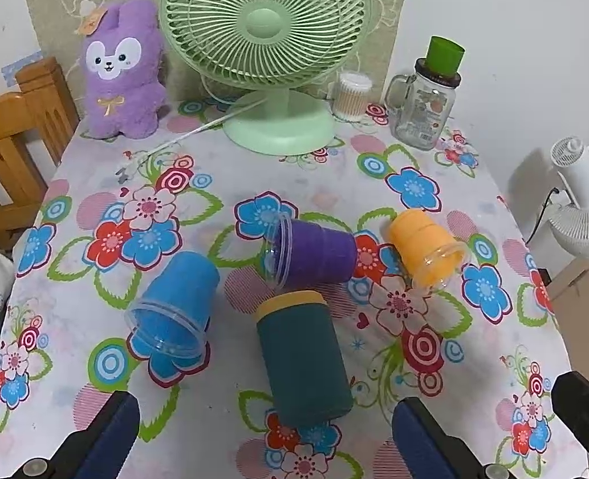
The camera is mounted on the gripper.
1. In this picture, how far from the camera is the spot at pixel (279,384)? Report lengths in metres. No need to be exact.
Close to 0.26 m.
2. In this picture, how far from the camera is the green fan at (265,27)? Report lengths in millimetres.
Close to 306 mm.
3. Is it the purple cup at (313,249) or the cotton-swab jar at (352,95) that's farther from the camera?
I think the cotton-swab jar.
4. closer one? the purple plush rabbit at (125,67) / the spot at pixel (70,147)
The purple plush rabbit at (125,67) is nearer.
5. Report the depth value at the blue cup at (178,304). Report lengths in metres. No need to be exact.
Estimated at 0.27 m.
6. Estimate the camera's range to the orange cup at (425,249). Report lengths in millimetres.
It's about 349 mm away.
